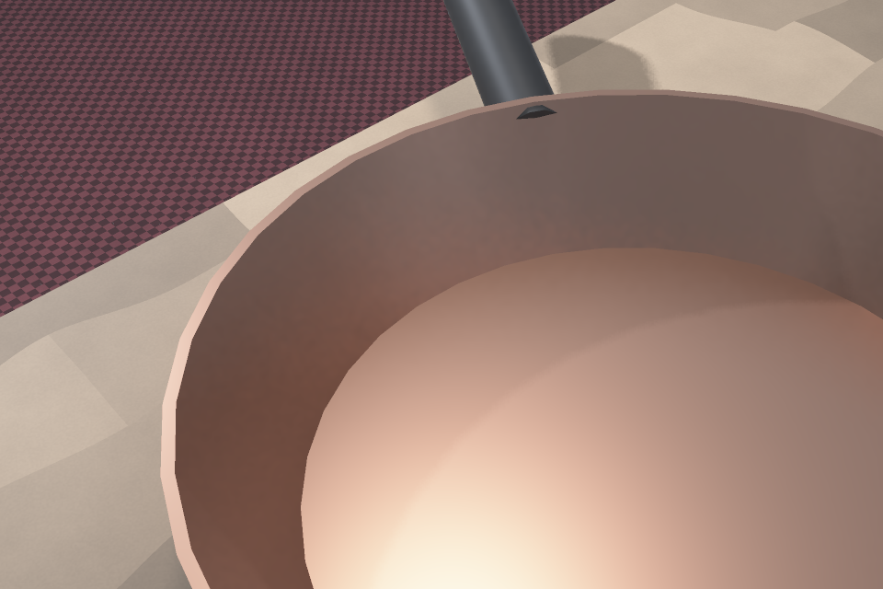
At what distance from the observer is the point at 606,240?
356mm

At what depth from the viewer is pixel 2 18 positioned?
1.885 metres

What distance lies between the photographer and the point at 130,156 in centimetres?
158.6

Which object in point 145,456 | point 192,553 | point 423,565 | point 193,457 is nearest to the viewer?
point 192,553

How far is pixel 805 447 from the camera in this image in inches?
11.64

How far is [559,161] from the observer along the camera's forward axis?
0.349 metres

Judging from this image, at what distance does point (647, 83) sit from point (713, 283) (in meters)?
0.120

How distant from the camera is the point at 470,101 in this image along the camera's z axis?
0.427 meters

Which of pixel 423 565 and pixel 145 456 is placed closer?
pixel 423 565

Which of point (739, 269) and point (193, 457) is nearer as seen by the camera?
point (193, 457)

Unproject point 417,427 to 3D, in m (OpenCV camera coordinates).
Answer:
(-0.007, 0.036, 0.303)

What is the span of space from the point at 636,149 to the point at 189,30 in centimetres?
161.5

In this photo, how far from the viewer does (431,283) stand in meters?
0.340

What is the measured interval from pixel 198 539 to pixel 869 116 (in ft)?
0.987

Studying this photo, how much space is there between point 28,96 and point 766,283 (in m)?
1.572

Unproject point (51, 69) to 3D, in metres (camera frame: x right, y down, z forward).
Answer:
(-0.607, -0.350, 1.763)

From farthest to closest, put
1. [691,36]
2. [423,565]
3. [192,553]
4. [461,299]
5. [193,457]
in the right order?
[691,36] → [461,299] → [423,565] → [193,457] → [192,553]

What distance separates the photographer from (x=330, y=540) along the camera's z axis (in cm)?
27.6

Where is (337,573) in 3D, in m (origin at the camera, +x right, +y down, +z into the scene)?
(-0.025, 0.066, 0.269)

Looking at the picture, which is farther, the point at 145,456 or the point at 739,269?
the point at 739,269

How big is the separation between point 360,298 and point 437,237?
33mm

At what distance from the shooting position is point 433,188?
0.338 meters

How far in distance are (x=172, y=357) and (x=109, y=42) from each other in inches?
63.65
